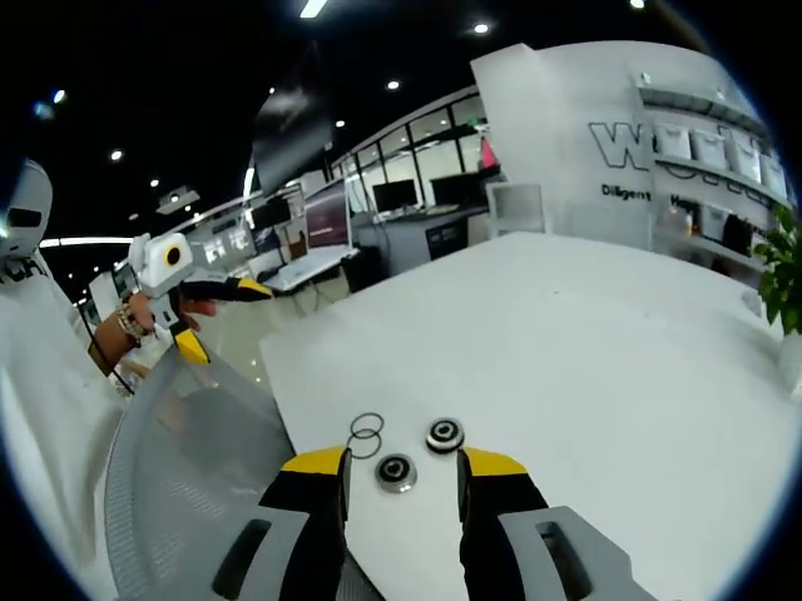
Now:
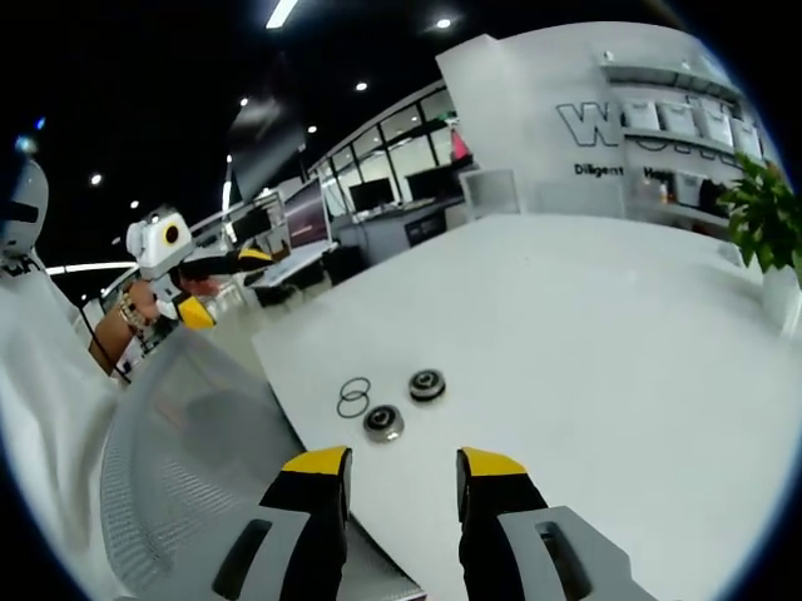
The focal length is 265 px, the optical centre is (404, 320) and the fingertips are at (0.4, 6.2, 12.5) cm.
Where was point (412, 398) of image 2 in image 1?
[429, 448]
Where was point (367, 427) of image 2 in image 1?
[379, 477]
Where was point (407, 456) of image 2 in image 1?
[419, 510]
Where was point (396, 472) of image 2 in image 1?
[406, 525]
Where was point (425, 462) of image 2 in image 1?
[437, 520]
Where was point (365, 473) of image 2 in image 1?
[373, 522]
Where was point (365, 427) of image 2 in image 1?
[376, 476]
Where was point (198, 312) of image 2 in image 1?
[194, 347]
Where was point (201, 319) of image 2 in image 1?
[195, 355]
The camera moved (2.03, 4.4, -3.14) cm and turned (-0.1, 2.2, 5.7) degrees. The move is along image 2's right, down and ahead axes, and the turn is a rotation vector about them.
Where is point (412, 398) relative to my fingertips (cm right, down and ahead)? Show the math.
Same point in image 1: (429, 448)
Lens distortion: too large to triangulate
Depth by eye: about 29.7 cm
Right of the camera: about 1.0 cm
Down from the camera: about 9.1 cm
Offset = (right, down, depth) - fingertips = (1.0, 9.1, 29.7) - (0.4, 6.2, 12.5) = (0.6, 2.9, 17.2) cm
Would closing now pinch that exact spot? no
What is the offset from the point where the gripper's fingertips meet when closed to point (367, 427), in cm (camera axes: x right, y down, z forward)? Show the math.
Same point in image 1: (379, 477)
Lens distortion: too large to triangulate
Depth by eye: about 25.9 cm
Right of the camera: about -3.8 cm
Down from the camera: about 11.2 cm
Offset = (right, down, depth) - fingertips = (-3.8, 11.2, 25.9) - (0.4, 6.2, 12.5) = (-4.2, 5.0, 13.4) cm
Would closing now pinch that exact spot? no
